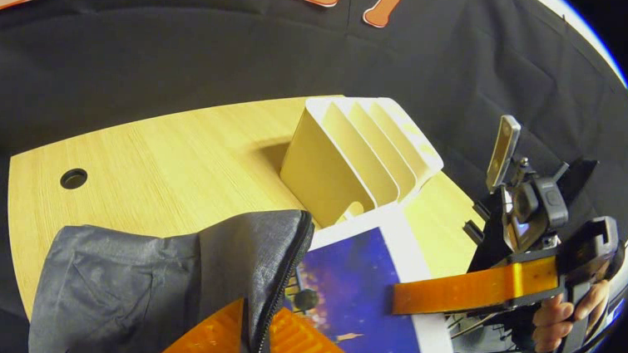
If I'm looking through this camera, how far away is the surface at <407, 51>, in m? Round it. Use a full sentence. Along the camera's viewing axis, the surface at <407, 51> is 1.03 m out.
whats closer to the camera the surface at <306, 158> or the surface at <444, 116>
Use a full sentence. Looking at the surface at <306, 158> and the surface at <444, 116>, the camera sits closer to the surface at <306, 158>.
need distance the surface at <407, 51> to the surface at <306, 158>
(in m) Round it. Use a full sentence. The surface at <407, 51> and the surface at <306, 158> are 0.92 m apart.
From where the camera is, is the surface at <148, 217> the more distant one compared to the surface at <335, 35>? No.
